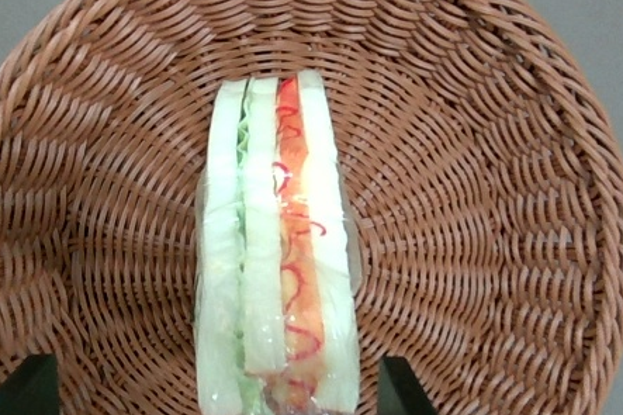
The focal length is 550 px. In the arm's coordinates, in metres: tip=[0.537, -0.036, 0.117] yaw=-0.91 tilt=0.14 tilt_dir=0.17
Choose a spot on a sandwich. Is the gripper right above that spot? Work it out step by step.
Sandwich: pixel (274, 270)
Spot straight below the gripper: (222, 366)
Error right in the image: about 0.017 m
Error up in the image: about 0.026 m
Image right, in the arm's axes = (cos(yaw), sin(yaw)) = (cos(-0.91), sin(-0.91)) = (0.614, -0.790)
Image up, in the arm's axes = (-sin(yaw), cos(yaw)) = (0.790, 0.614)
Move = error right * image right + error up * image up = 0.017 * (0.614, -0.790) + 0.026 * (0.790, 0.614) = (0.031, 0.003) m
Target = tip + move = (0.537, -0.036) + (0.031, 0.003) = (0.568, -0.033) m
Length of the move = sqrt(0.031^2 + 0.003^2) = 0.031 m
Lined up (within 0.02 m)? 0.031 >= 0.02, so no
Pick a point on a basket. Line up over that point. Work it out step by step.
Basket: pixel (61, 170)
Spot straight below the gripper: (222, 366)
Error right in the image: about -0.074 m
Error up in the image: about 0.059 m
Image right, in the arm's axes = (cos(yaw), sin(yaw)) = (cos(-0.91), sin(-0.91)) = (0.614, -0.790)
Image up, in the arm's axes = (-sin(yaw), cos(yaw)) = (0.790, 0.614)
Move = error right * image right + error up * image up = -0.074 * (0.614, -0.790) + 0.059 * (0.790, 0.614) = (0.001, 0.095) m
Target = tip + move = (0.537, -0.036) + (0.001, 0.095) = (0.538, 0.059) m
Length of the move = sqrt(0.001^2 + 0.095^2) = 0.095 m
Already lined up (within 0.02 m)? 0.095 >= 0.02, so no
